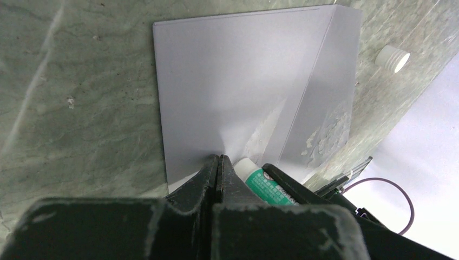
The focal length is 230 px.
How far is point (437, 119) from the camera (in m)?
0.596
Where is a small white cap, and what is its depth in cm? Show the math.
Pixel: (392, 58)
Edges: (379, 52), (404, 64)
Apparent size = √((404 − 379)² + (64 − 52)²) = 28 px
Real size ≈ 2.5 cm
Distance = focal length × real size / apparent size = 230 × 2.5 / 28 = 20.5 cm
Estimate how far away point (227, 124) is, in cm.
13.9
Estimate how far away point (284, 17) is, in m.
0.114
